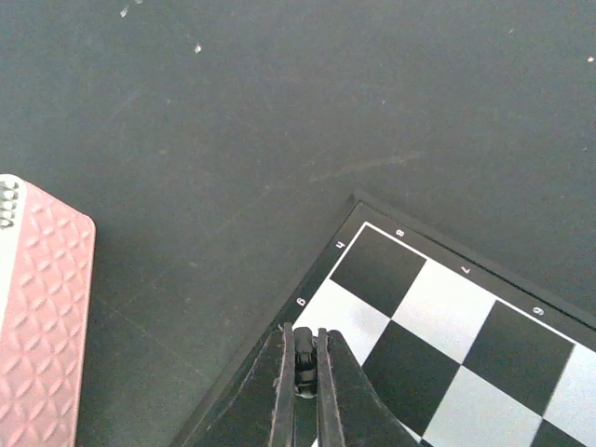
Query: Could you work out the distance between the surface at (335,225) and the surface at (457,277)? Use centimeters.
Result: Approximately 5.9 cm.
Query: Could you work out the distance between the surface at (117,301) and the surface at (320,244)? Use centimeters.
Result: Approximately 11.2 cm.
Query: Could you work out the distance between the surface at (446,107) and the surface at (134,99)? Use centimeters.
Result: Approximately 20.3 cm.
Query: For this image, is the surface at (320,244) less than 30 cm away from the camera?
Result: yep
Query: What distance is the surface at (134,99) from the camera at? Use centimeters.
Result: About 24.9 cm from the camera.
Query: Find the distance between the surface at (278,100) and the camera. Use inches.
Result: 9.1 in.
